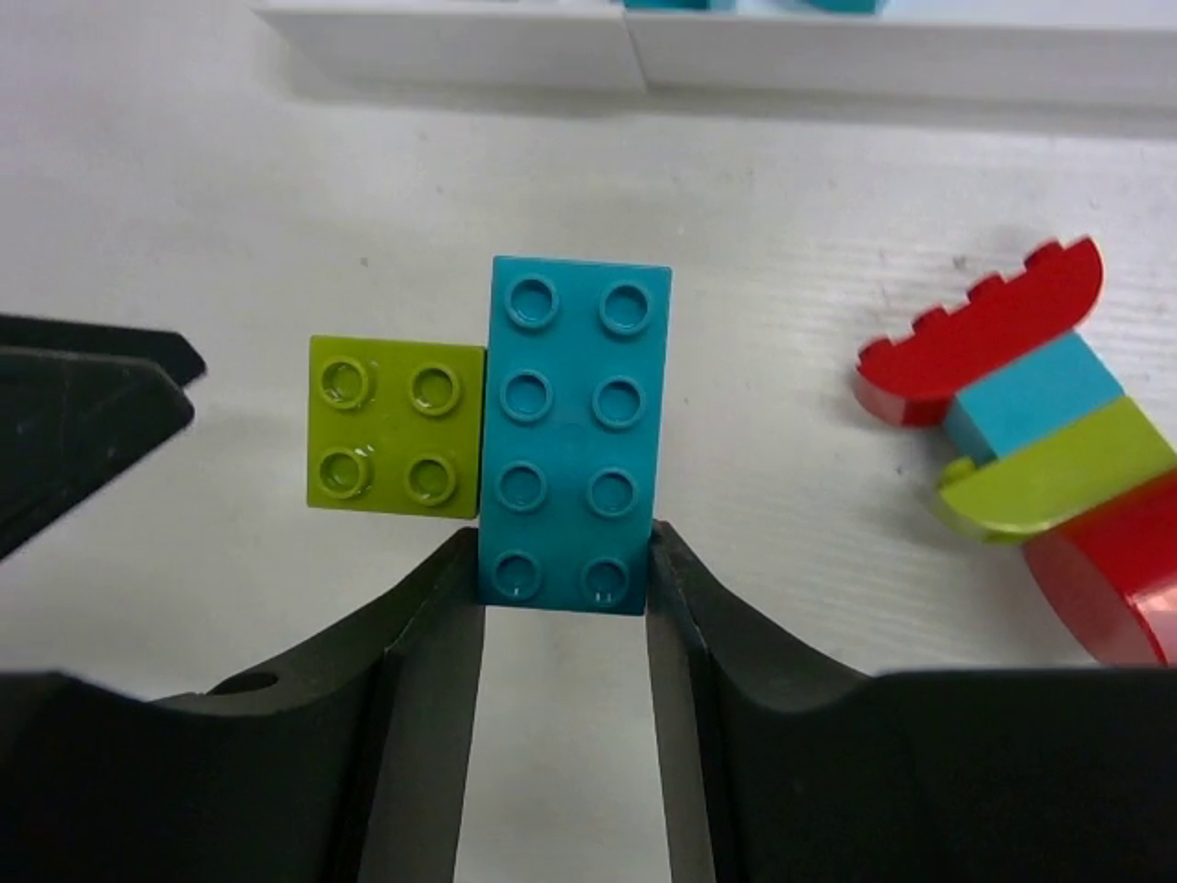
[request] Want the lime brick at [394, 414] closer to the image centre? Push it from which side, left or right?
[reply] left
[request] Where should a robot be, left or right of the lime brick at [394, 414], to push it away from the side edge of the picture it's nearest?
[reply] left
